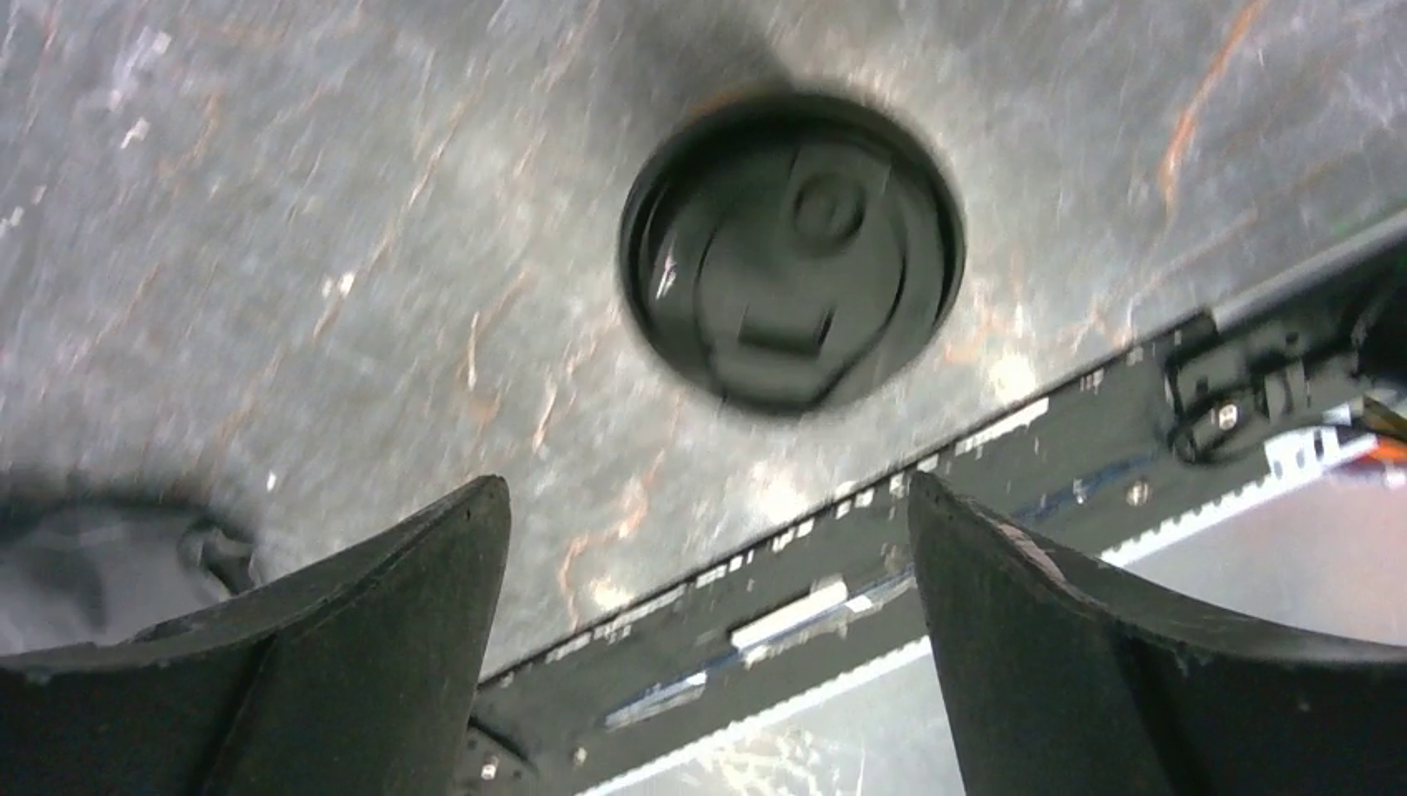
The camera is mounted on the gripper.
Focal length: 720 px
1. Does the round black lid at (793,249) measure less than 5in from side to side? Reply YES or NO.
YES.
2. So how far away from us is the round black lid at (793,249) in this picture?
17cm, roughly.
